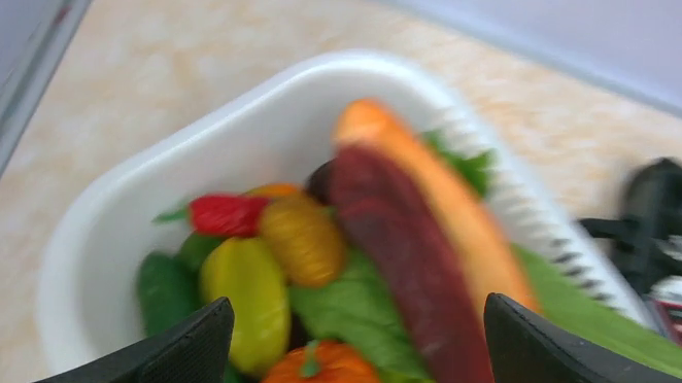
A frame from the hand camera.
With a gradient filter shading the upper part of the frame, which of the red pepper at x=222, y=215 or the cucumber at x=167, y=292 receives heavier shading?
The red pepper.
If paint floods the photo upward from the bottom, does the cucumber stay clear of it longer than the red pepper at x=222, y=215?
No.
